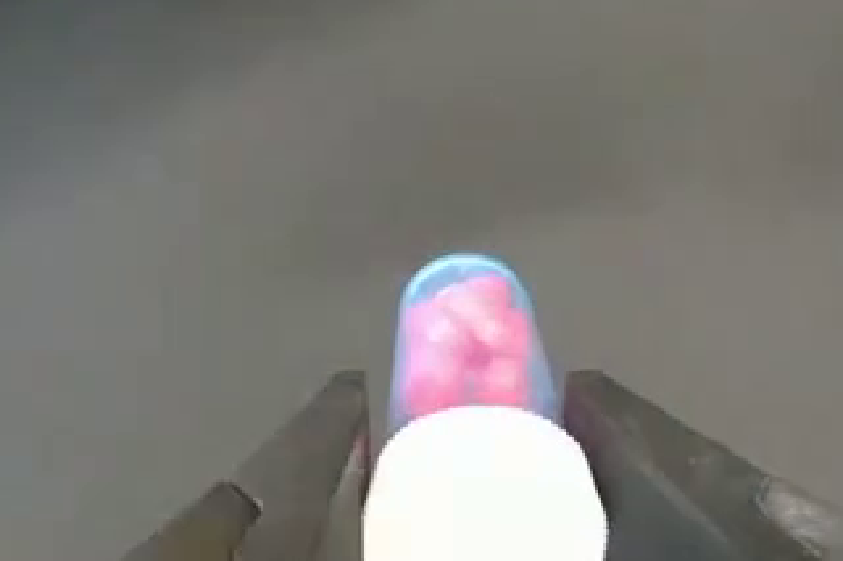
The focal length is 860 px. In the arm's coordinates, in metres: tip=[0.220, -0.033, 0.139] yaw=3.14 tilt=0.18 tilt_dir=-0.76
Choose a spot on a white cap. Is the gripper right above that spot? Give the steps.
White cap: at (483, 509)
Going straight down, the gripper lands at: (490, 417)
Error right in the image ≈ 0.001 m
Error up in the image ≈ 0.002 m
Image right, in the arm's axes = (cos(yaw), sin(yaw)) = (cos(3.14), sin(3.14)) = (-1.000, 0.002)
Image up, in the arm's axes = (-sin(yaw), cos(yaw)) = (-0.002, -1.000)
Move = error right × image right + error up × image up = 0.001 × (-1.000, 0.002) + 0.002 × (-0.002, -1.000) = (-0.001, -0.002) m
Target = tip + move = (0.220, -0.033) + (-0.001, -0.002) = (0.219, -0.035) m
Distance to move = √((-0.001)² + (-0.002)²) = 0.002 m
Lined up (within 0.02 m)? 0.002 < 0.02, so yes
